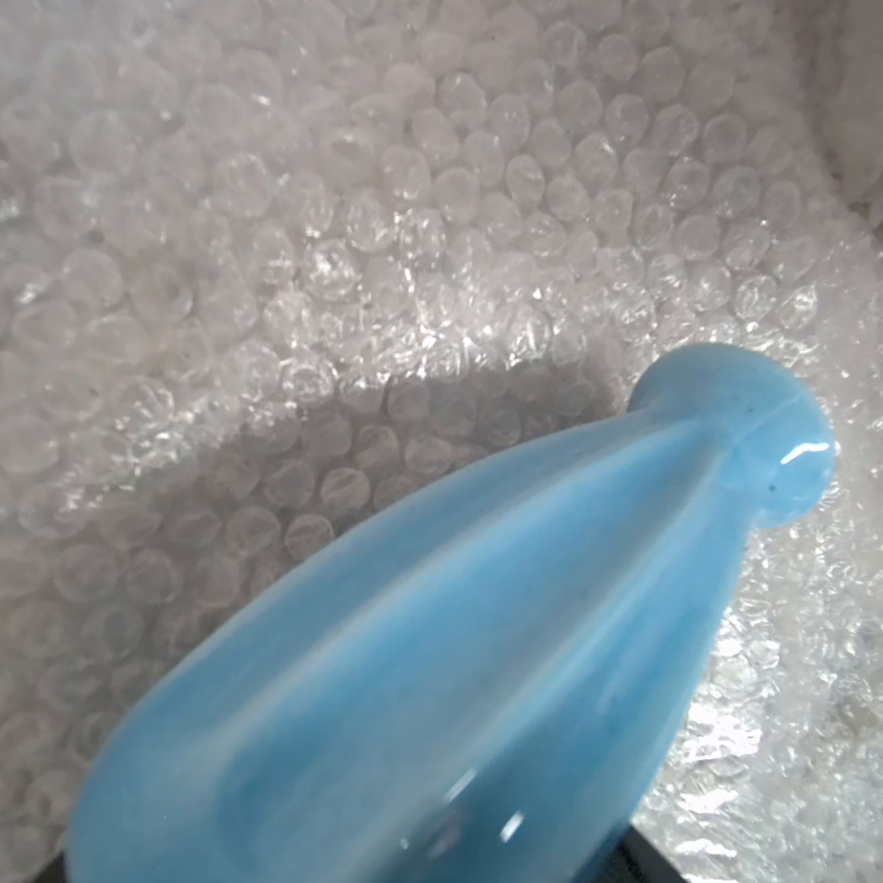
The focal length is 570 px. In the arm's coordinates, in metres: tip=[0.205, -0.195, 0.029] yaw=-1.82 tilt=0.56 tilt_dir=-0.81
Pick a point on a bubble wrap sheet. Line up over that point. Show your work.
Bubble wrap sheet: at (51, 290)
Spot straight below the gripper: (336, 772)
Gap right in the picture ~ -0.049 m
Gap up in the picture ~ 0.082 m
Picture right, in the arm's axes = (cos(yaw), sin(yaw)) = (cos(-1.82), sin(-1.82)) = (-0.247, -0.969)
Picture up, in the arm's axes = (-sin(yaw), cos(yaw)) = (0.969, -0.247)
Move = gap right * picture right + gap up * picture up = -0.049 * (-0.247, -0.969) + 0.082 * (0.969, -0.247) = (0.092, 0.027) m
Goal = tip + move = (0.205, -0.195) + (0.092, 0.027) = (0.297, -0.168) m
Distance to move = sqrt(0.092**2 + 0.027**2) = 0.096 m
Lined up before the move (within 0.02 m)? 0.096 >= 0.02, so no
